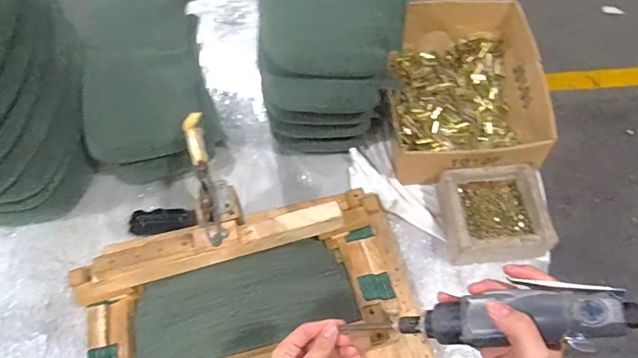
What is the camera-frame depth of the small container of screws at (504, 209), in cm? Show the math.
Edges: (440, 218), (551, 218)
Real size parallel to the image plane ~ 20.1 cm
Size in the image = 551 - 440 = 111 px
Focal length ~ 450 px
Depth = focal length * real size / size in the image = 450 * 20.1 / 111 = 81.5 cm
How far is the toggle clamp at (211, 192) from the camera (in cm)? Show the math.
Edges: (184, 119), (228, 236)
Real size parallel to the image plane ~ 20.2 cm
Size in the image = sqrt((228 - 184)**2 + (236 - 119)**2) = 125 px
Depth = focal length * real size / size in the image = 450 * 20.2 / 125 = 72.7 cm
